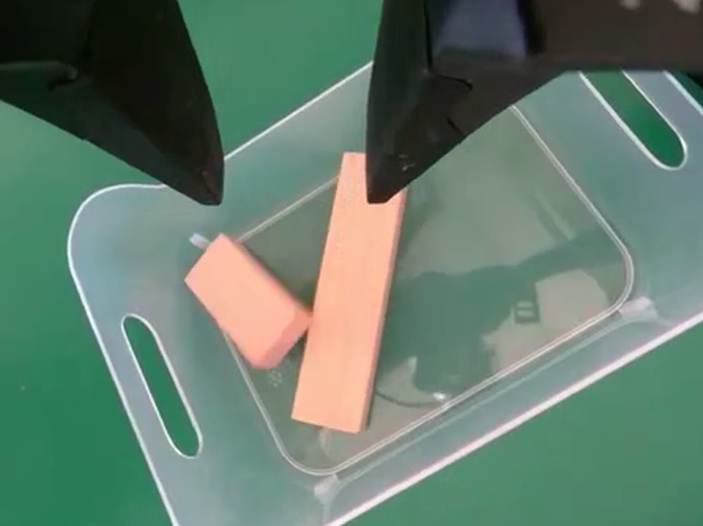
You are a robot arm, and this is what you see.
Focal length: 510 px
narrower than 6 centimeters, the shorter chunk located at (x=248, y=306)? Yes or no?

yes

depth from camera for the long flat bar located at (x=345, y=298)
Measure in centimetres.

21.5

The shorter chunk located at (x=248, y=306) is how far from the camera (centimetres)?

22.4

